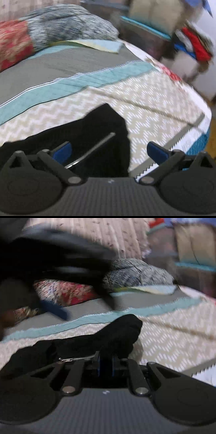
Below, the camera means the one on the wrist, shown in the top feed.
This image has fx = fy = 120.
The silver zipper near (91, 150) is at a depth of 24.4 cm.
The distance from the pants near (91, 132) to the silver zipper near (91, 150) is 4.3 cm.
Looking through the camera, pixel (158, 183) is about 5.6 cm away.
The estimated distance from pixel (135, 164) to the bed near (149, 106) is 17.6 cm.
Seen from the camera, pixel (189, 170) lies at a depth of 5.7 cm.
